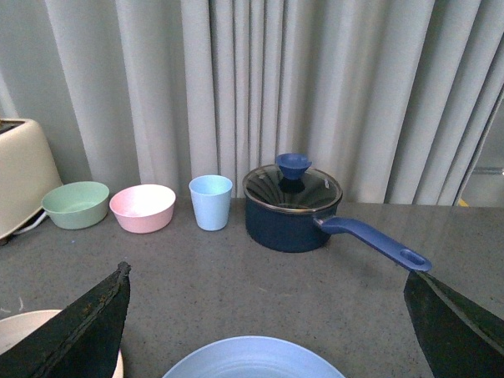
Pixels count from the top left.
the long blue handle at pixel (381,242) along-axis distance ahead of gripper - 27.6 cm.
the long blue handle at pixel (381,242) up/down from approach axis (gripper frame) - Down by 19.1 cm.
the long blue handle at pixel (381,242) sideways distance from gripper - Right by 17.9 cm.
